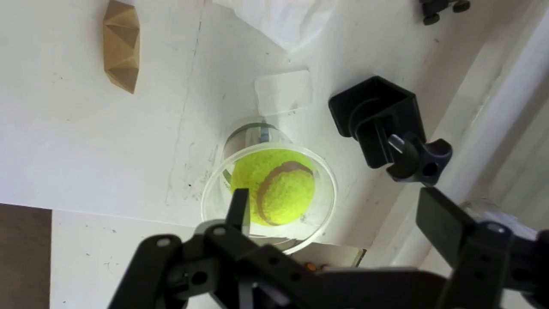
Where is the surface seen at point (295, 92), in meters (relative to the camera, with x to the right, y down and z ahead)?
(0.017, -0.060, 0.295)

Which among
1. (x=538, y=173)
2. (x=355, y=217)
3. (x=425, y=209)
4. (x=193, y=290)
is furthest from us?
(x=355, y=217)

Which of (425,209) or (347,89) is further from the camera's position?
(347,89)

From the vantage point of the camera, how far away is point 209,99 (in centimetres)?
28.4

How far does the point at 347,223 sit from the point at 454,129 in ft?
0.525

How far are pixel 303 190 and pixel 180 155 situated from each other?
0.460 feet

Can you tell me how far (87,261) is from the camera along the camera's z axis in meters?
0.589

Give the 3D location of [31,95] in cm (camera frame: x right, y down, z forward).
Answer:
(-19.8, -5.0, 25.5)

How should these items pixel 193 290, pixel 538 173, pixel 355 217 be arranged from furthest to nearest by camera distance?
pixel 355 217 → pixel 538 173 → pixel 193 290

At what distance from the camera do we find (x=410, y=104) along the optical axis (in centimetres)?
24.3

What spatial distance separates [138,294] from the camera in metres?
0.085

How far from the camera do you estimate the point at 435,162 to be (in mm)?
203

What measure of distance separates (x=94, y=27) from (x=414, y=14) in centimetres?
26.8

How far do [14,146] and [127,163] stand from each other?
9.0cm

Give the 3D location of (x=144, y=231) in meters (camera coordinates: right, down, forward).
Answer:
(-0.243, 0.138, 0.579)

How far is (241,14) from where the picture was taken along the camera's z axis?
254mm

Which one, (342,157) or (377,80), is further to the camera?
(342,157)

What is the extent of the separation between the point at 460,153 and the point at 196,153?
0.782 ft

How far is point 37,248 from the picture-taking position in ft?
4.921

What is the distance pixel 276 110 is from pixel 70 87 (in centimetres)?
17.4

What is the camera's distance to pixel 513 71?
0.804ft

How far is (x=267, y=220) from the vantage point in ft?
0.736

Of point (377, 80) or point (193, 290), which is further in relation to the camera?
point (377, 80)
